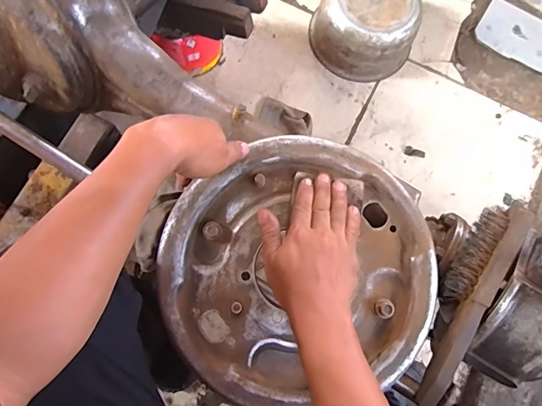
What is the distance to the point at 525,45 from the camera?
0.963 metres

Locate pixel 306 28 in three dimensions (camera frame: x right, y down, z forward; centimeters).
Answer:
(8.0, -39.9, 94.1)

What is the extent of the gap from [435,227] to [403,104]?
48.1 centimetres

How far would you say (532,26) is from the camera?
0.976 meters

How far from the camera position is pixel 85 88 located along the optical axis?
546mm

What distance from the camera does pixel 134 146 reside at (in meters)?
0.340

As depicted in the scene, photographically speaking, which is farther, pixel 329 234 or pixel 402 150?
pixel 402 150

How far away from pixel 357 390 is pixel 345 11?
2.373 ft

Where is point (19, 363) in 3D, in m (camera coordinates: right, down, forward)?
(-0.176, 0.112, 0.280)

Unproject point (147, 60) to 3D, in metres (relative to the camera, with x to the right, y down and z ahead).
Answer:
(-0.156, -0.180, 0.512)

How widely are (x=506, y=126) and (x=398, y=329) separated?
2.206 ft

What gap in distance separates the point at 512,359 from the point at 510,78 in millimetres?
721

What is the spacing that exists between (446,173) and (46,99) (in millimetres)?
758

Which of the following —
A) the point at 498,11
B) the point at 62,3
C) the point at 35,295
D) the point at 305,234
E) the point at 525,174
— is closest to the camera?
the point at 35,295

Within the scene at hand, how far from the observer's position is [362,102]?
90.9 cm

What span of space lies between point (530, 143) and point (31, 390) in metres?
0.992

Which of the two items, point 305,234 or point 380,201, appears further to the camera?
point 380,201

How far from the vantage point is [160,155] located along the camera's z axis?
0.339 meters

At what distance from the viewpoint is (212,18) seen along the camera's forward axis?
692mm

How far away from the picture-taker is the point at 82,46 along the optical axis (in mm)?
496

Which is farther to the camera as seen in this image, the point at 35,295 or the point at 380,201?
the point at 380,201

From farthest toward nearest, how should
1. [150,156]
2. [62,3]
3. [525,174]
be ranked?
1. [525,174]
2. [62,3]
3. [150,156]

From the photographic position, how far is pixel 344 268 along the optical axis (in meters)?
0.410
